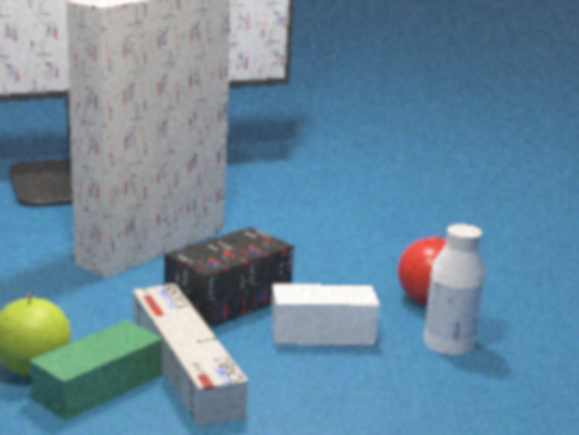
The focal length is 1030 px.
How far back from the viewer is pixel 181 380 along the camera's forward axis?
898 mm

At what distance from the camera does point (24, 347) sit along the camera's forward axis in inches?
35.03

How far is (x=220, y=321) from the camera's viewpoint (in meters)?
1.043

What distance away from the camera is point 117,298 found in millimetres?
1089

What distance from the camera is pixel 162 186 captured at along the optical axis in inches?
46.03

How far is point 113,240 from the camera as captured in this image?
112.7 centimetres

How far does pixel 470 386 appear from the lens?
3.164 ft

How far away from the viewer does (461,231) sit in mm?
998

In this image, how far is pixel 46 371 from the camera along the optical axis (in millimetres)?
861
